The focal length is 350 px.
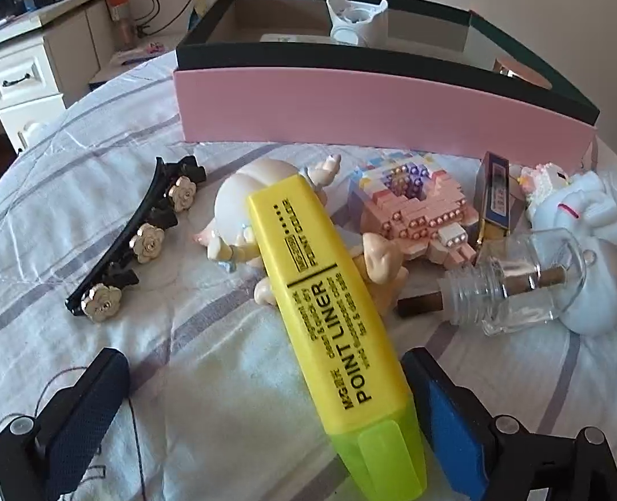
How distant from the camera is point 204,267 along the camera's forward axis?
0.427ft

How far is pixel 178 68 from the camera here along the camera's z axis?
154mm

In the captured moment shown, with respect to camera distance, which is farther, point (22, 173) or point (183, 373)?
point (22, 173)

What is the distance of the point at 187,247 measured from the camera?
0.135m

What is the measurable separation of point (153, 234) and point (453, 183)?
12.8 centimetres

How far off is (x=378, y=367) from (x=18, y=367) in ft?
0.407

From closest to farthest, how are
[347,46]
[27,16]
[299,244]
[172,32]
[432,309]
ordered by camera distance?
[299,244] → [432,309] → [347,46] → [27,16] → [172,32]

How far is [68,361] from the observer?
0.097m

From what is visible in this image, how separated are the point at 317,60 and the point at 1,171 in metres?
1.839

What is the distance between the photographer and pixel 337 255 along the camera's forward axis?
0.095 metres

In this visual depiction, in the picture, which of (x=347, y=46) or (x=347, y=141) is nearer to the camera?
(x=347, y=46)

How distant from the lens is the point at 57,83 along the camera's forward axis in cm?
70.7

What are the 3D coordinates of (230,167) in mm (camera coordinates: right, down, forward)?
(-39, -42, 170)

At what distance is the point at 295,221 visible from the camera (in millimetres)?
99

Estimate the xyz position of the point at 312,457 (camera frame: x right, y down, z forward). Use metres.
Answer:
(0.003, 0.060, 0.090)

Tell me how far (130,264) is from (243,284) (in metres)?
0.047

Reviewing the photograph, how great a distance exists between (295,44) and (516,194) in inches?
5.81

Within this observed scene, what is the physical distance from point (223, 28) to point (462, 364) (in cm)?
28.4

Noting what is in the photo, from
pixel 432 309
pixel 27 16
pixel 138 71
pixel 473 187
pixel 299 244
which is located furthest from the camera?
pixel 27 16

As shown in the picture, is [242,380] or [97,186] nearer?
[242,380]

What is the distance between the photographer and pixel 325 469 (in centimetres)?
8.8

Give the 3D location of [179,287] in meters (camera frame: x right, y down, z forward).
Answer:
(-0.047, 0.014, 0.123)

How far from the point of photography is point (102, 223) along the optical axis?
0.138 meters
